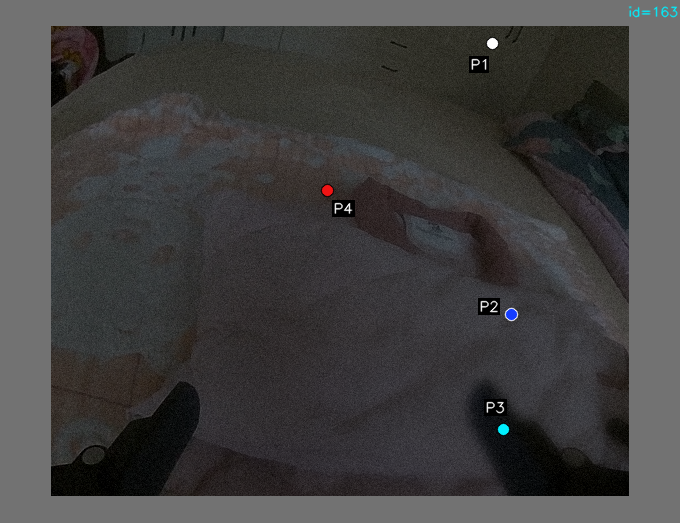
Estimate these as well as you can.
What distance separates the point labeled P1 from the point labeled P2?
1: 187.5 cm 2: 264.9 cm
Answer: 2
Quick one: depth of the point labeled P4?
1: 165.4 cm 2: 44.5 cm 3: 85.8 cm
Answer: 2
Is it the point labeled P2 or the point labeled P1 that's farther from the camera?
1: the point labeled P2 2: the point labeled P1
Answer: 2
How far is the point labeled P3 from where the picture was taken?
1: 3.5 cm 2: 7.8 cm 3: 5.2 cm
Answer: 2
